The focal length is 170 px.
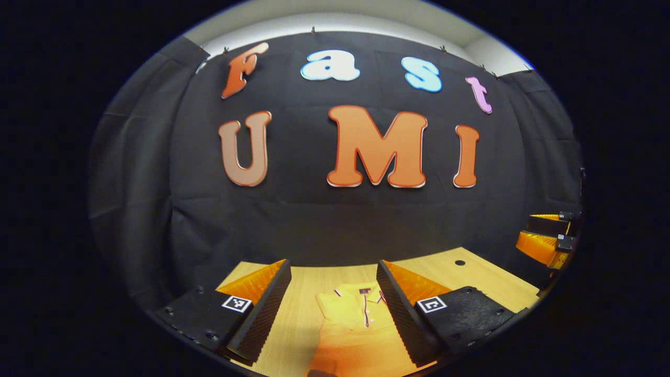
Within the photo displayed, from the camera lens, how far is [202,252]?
595 millimetres

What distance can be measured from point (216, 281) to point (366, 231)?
839mm

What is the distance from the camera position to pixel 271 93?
0.531 m

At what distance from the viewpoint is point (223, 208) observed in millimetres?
611

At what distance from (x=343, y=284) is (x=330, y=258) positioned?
15.8cm

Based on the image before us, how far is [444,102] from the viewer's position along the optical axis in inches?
20.77

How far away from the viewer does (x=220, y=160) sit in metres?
0.575

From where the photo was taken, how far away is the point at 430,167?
1.916ft

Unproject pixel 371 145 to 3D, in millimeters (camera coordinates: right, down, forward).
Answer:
(131, -190, 570)

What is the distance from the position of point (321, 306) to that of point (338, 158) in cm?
57.5

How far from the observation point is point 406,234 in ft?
2.177

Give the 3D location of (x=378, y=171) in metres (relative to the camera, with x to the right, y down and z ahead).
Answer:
(0.158, -0.086, 0.591)

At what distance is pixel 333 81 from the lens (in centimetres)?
52.9

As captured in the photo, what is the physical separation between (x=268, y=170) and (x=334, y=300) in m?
0.573

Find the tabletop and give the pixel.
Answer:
(471, 272)
